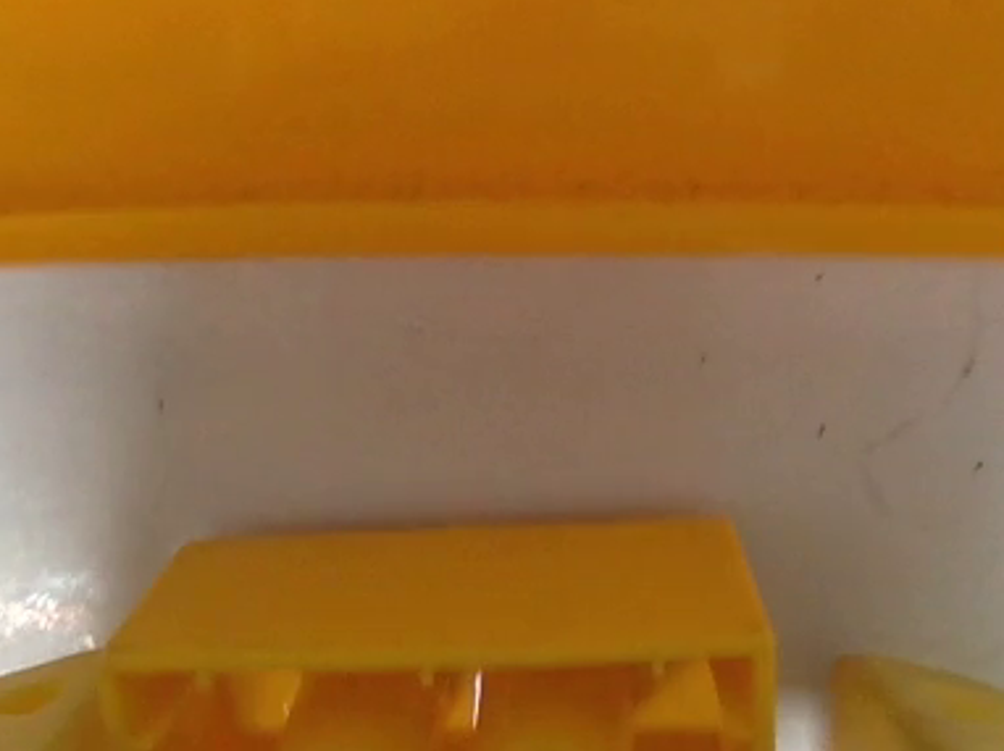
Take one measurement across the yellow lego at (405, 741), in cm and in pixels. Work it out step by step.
Actual span: about 4.7 cm
Edges: (116, 741), (774, 741)
Span in the image = 774 - 116 = 658 px
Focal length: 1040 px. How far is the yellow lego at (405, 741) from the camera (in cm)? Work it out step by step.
Distance from the camera = focal length * actual span / span in the image = 1040 * 4.7 / 658 = 7.4 cm
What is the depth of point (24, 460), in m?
0.096
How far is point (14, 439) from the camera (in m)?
0.096
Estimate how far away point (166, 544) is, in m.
0.097
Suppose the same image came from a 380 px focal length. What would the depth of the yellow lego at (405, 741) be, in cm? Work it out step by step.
Distance from the camera = focal length * actual span / span in the image = 380 * 4.7 / 658 = 2.7 cm
